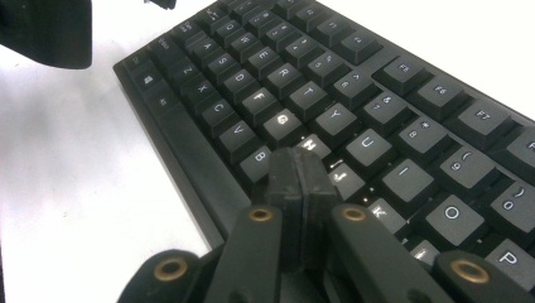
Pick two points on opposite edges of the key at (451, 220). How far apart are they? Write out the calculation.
Physical span ≈ 1.7 cm
Edge pixels: (434, 243), (465, 203)
Span in pixels = √((465 − 434)² + (243 − 203)²) = 51 px
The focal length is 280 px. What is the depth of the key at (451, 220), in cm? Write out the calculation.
Depth = focal length × physical span ÷ span in pixels = 280 × 1.7 ÷ 51 = 9.3 cm
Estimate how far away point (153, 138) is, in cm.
14.4
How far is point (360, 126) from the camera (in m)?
0.12
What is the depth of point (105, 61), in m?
0.21
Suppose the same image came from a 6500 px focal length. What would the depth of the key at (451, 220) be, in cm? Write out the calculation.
Depth = focal length × physical span ÷ span in pixels = 6500 × 1.7 ÷ 51 = 216.7 cm
